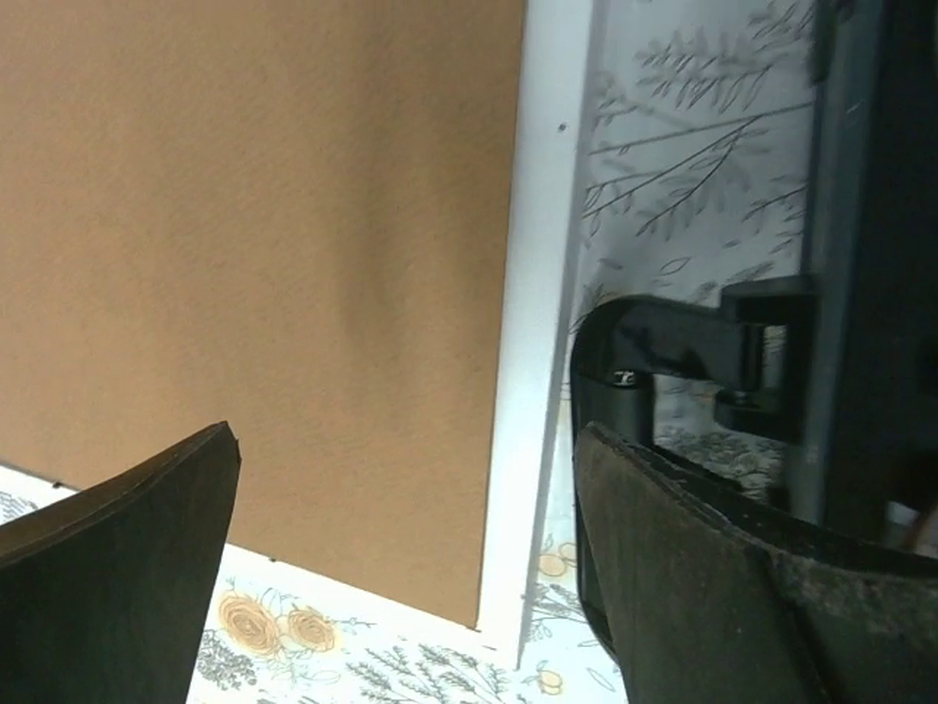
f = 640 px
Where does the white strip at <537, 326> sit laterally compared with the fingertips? 37 mm right
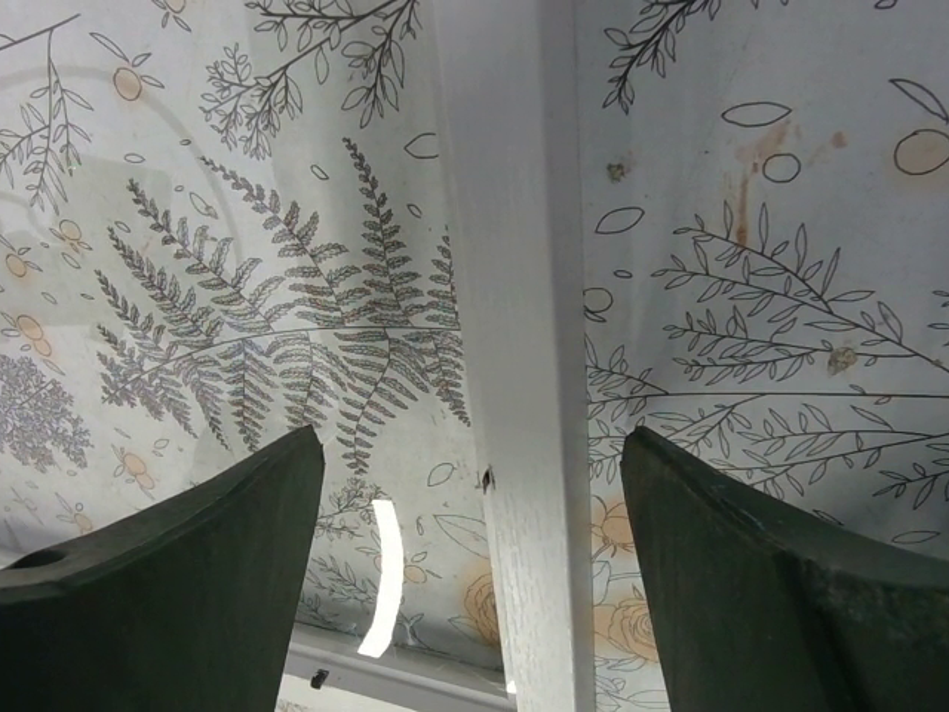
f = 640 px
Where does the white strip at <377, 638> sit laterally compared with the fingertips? 34 mm left
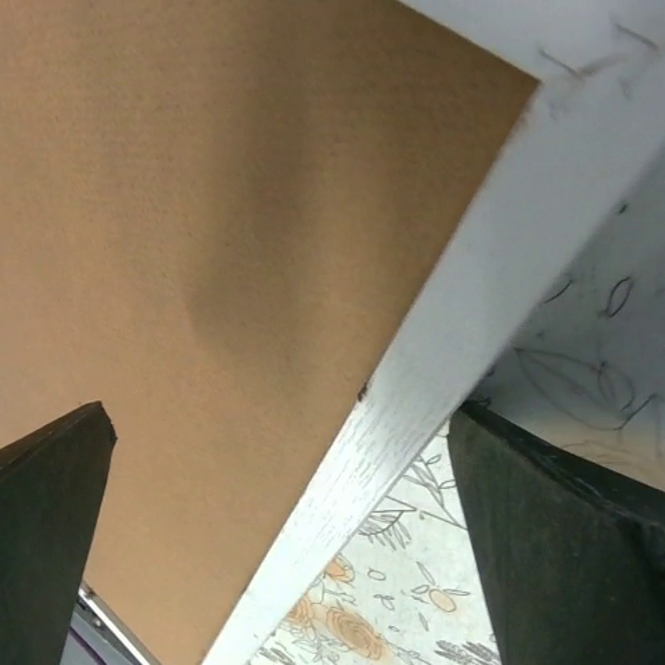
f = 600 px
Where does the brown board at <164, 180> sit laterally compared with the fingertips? 31 mm left
